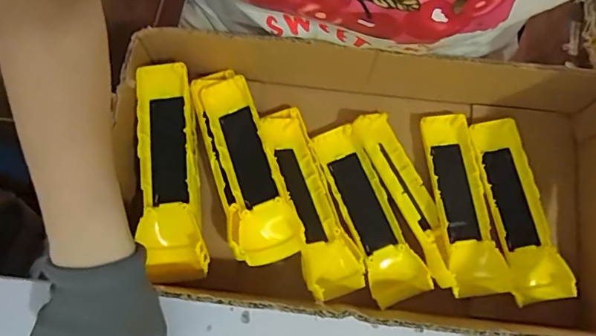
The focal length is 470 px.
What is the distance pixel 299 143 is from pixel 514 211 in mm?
207

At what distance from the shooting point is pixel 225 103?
16.88 inches

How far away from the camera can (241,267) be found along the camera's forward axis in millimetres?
420

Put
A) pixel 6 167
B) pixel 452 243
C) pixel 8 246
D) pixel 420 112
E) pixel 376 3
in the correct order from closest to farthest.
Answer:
pixel 376 3, pixel 452 243, pixel 420 112, pixel 8 246, pixel 6 167

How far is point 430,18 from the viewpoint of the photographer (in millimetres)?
294

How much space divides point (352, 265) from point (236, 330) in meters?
0.109

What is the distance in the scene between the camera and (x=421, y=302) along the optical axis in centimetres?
40.2

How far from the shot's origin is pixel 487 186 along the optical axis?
424mm

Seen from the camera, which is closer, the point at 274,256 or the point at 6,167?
the point at 274,256

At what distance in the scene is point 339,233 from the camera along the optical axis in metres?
0.410

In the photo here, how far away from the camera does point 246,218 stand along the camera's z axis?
0.384m

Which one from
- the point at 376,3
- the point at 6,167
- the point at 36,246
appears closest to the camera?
the point at 376,3

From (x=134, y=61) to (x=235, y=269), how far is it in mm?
198

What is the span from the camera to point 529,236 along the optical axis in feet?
1.395

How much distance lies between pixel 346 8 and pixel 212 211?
21.8 cm

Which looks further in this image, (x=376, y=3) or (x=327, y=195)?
(x=327, y=195)

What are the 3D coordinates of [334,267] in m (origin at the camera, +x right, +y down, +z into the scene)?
(0.031, 0.085, 0.405)

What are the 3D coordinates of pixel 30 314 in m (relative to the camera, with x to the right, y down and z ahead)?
(-0.214, 0.117, 0.379)

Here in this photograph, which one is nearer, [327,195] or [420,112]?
[327,195]

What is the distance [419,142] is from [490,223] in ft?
0.321

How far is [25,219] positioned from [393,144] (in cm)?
47.2

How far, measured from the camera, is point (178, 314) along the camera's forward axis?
1.232ft

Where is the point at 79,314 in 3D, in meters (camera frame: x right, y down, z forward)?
(-0.138, 0.093, 0.300)
